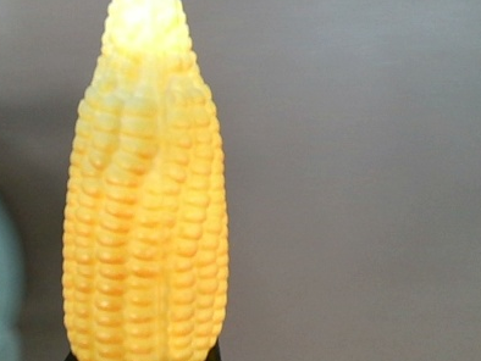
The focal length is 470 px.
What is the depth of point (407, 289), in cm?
40.6
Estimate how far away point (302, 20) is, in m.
0.359
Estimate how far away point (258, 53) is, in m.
0.368
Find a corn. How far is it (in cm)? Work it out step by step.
Pixel: (143, 235)
Edges: (65, 214), (226, 214)
Size in pixels = 226 − 65 = 161 px
Physical size ≈ 4.0 cm
Distance = focal length × physical size / size in pixels = 470 × 4.0 / 161 = 11.7 cm
